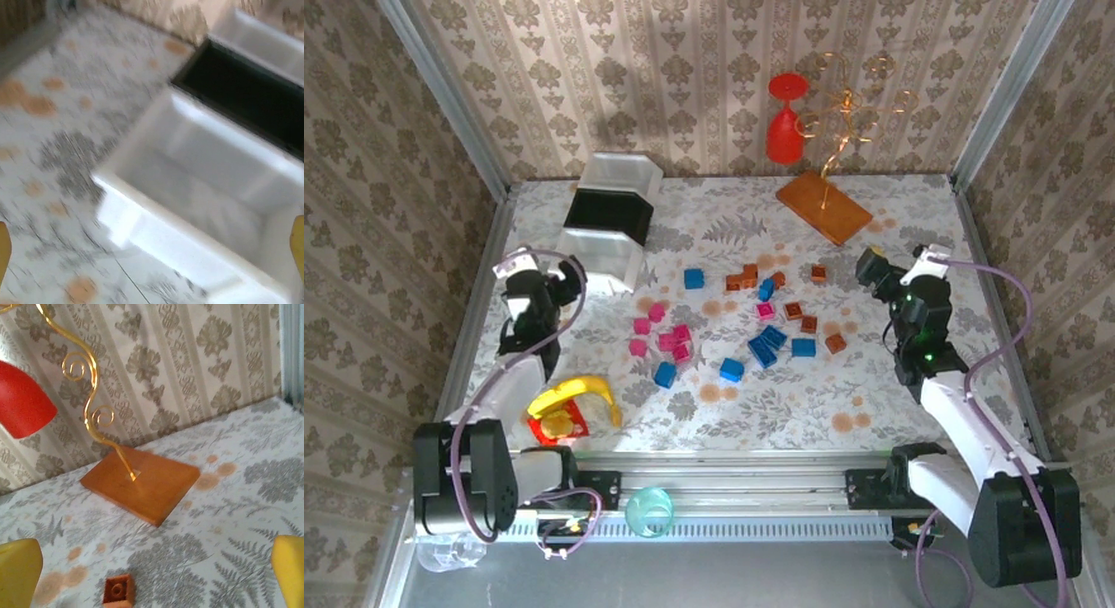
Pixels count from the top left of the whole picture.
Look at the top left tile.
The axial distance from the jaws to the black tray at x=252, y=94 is 22 cm.
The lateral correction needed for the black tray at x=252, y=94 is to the right.
